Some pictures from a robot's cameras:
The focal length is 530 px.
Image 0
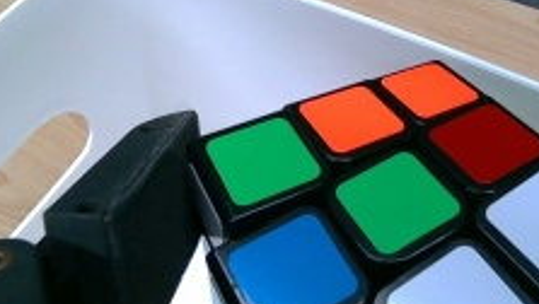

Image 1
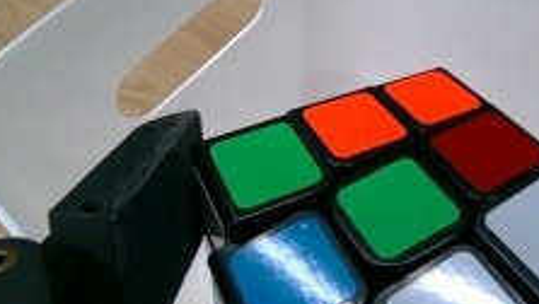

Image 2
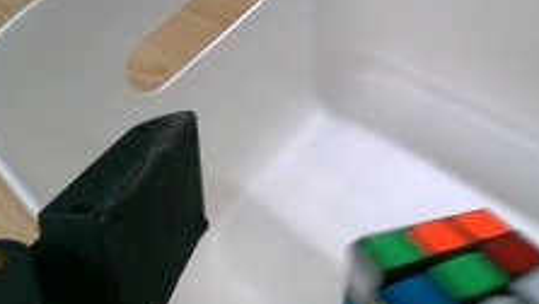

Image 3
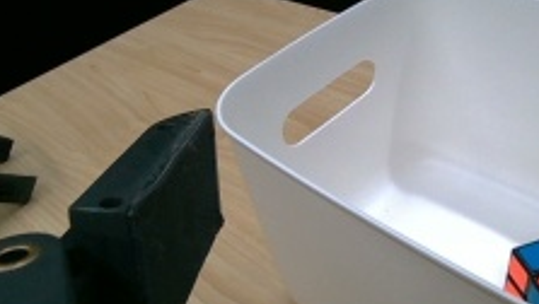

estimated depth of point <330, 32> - 12 in
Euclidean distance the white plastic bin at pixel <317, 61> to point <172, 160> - 9 in
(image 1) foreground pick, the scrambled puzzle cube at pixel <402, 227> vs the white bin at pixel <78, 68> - The scrambled puzzle cube
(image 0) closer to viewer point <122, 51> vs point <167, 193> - Point <167, 193>
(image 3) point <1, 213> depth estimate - 19 in
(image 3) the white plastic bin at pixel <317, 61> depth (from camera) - 12 in
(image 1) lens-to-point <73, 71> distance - 8 in
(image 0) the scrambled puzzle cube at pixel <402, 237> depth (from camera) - 3 in
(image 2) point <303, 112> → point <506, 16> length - 5 in
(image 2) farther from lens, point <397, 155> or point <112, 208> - Point <397, 155>
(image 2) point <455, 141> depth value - 10 in
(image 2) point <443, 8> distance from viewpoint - 9 in
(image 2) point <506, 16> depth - 8 in
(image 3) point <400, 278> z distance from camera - 7 in
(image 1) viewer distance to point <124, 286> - 3 in
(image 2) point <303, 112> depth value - 12 in
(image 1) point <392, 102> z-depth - 4 in
